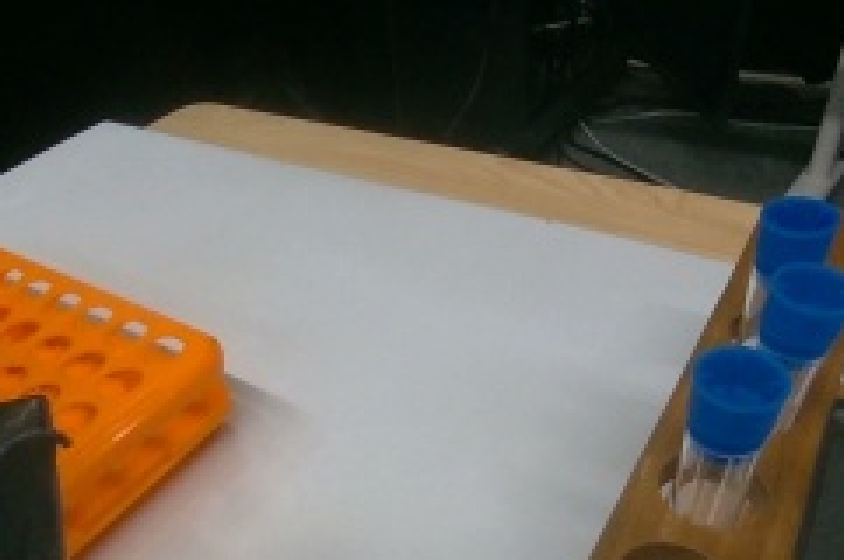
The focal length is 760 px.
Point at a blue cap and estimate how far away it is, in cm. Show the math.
Position in the image: (740, 379)
Endpoints: (732, 457), (746, 349)
Size in the image = √((746 - 732)² + (457 - 349)²) = 109 px
Physical size ≈ 2.0 cm
Depth = focal length · physical size / size in the image = 760 · 2.0 / 109 = 13.9 cm
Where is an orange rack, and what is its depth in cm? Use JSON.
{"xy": [8, 330], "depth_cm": 32.7}
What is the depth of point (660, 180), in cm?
166.0
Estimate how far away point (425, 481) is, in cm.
29.3
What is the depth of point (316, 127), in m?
0.612
